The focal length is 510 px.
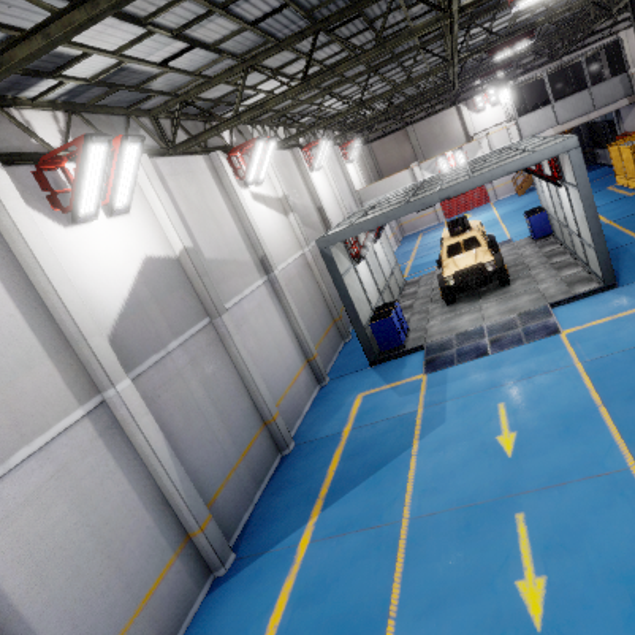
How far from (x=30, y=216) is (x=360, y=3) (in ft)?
26.4

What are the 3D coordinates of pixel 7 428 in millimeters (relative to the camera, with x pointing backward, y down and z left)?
(-7427, 1517, 4140)

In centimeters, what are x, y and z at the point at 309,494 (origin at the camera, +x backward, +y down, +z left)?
(-1106, 388, 12)

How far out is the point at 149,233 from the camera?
11.7 meters

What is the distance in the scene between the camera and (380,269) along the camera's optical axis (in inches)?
851

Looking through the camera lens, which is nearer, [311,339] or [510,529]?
[510,529]

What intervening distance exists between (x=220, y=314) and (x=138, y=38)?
5900 mm

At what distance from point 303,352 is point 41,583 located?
1052 centimetres

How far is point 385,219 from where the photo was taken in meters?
15.1

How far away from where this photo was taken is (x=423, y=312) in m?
19.2

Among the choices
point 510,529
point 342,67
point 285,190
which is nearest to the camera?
point 510,529

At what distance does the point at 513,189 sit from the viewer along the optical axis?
39363mm

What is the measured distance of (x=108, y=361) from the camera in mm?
9079

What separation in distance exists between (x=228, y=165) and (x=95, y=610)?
39.8 ft

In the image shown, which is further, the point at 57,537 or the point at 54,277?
the point at 54,277

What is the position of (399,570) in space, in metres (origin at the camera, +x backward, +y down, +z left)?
(-7.74, 3.98, -1.32)

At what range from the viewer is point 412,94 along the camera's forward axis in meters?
31.4

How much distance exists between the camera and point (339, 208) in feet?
88.6

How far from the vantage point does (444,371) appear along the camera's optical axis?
1390 cm

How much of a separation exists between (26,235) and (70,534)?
4557 mm

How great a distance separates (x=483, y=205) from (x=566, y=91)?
10.1m

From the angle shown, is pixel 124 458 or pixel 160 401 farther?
pixel 160 401

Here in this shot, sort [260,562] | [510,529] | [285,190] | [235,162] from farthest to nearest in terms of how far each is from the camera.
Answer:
1. [285,190]
2. [235,162]
3. [260,562]
4. [510,529]
